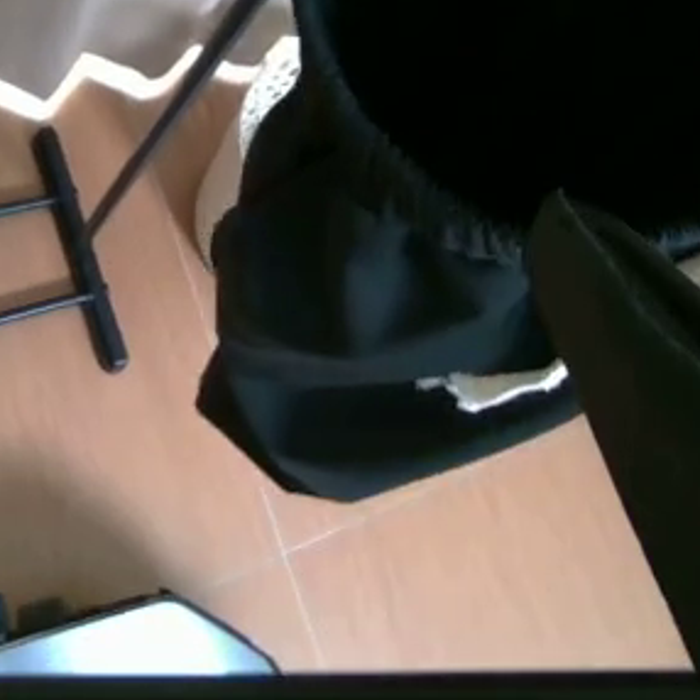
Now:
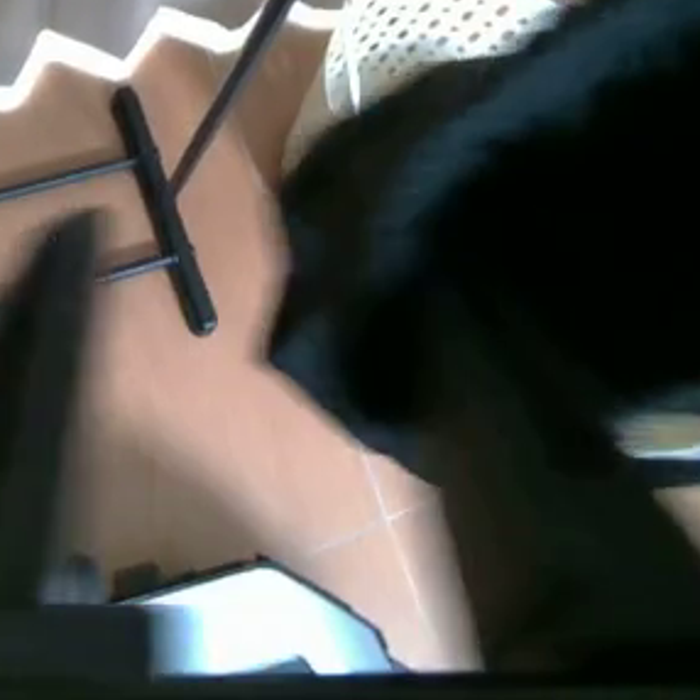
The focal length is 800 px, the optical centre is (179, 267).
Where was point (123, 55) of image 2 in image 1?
[46, 96]
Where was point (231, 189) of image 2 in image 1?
[146, 235]
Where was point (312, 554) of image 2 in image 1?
[212, 587]
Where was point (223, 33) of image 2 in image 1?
[144, 81]
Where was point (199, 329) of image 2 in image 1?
[110, 366]
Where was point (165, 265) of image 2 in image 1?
[79, 303]
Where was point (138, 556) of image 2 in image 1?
[44, 592]
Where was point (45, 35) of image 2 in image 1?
out of view
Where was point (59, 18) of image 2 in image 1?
out of view
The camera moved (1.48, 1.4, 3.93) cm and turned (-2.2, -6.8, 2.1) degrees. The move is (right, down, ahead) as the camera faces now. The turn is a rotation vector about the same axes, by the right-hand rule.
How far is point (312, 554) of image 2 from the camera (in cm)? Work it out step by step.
Same point in image 1: (212, 587)
Lens distortion: small
With the camera's turn undone = (212, 587) rotated by (2.2, 6.8, -2.1) degrees = (318, 553)
Parallax in x = 318 - 312 = 6 px, too small to triangulate
Depth by eye ~ 117.5 cm
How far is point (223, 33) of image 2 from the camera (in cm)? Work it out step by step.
Same point in image 1: (144, 81)
Lens distortion: small
With the camera's turn undone = (144, 81) rotated by (2.2, 6.8, -2.1) degrees = (232, 48)
Parallax in y = 48 - 33 = 15 px
Pixels from centre = 48 - 267 = -219 px
Depth = (focal length * move down - pixels from centre * move ahead) / parallax = (800 * 1.4 - (-219) * 3.93) / 15 = (1120 - (-860.67)) / 15 = 1980.67 / 15 = 132.0 cm
